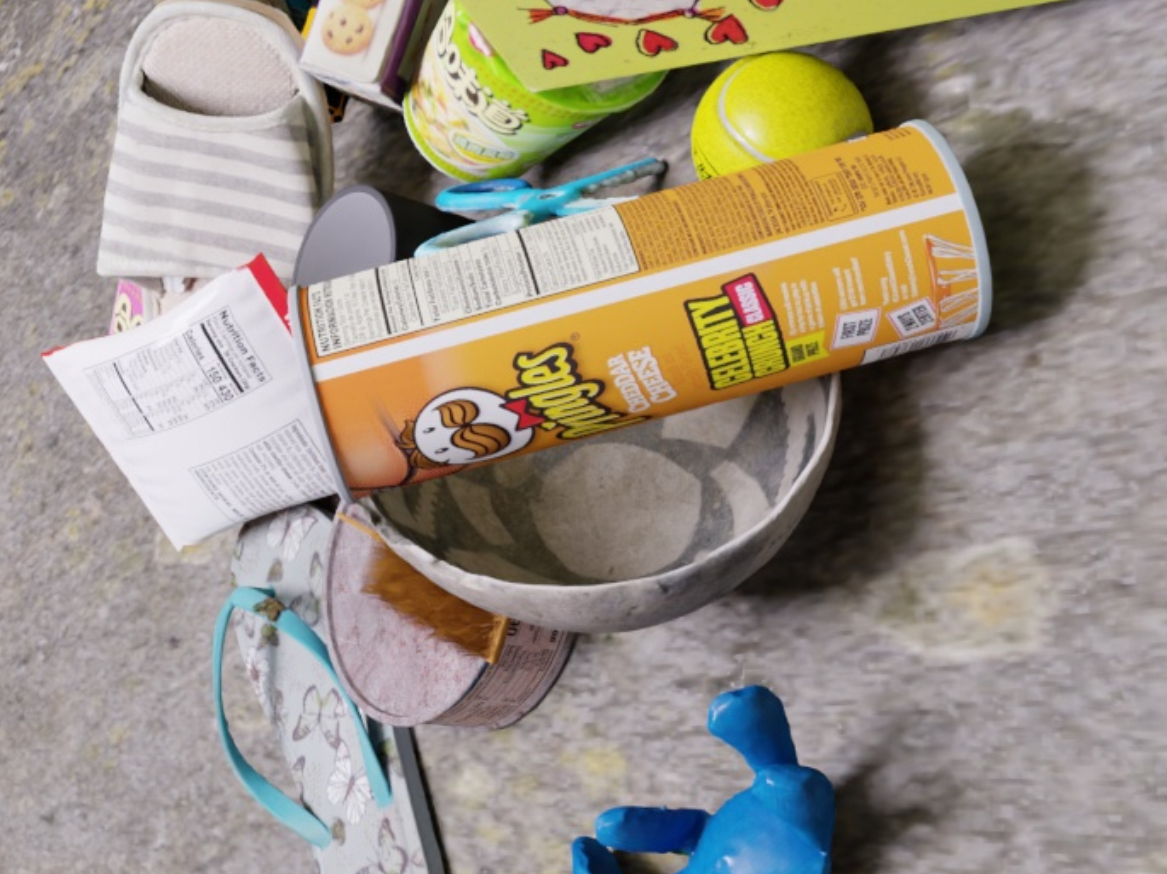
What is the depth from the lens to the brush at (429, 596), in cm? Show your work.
Edge pixels: (340, 530), (504, 641)
True size parallel to the image plane: about 8.3 cm
Apparent size = sqrt((504 - 340)^2 + (641 - 530)^2) = 198 px
Focal length: about 1560 px
Distance = focal length * true size / apparent size = 1560 * 8.3 / 198 = 65.4 cm
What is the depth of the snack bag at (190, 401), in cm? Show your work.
Edge pixels: (64, 392), (286, 291)
True size parallel to the image plane: about 12.0 cm
Apparent size = sqrt((286 - 64)^2 + (392 - 291)^2) = 244 px
Distance = focal length * true size / apparent size = 1560 * 12.0 / 244 = 76.7 cm
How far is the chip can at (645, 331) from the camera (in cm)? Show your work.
Edge pixels: (317, 398), (981, 221)
True size parallel to the image plane: about 22.8 cm
Apparent size = sqrt((981 - 317)^2 + (398 - 221)^2) = 687 px
Distance = focal length * true size / apparent size = 1560 * 22.8 / 687 = 51.8 cm
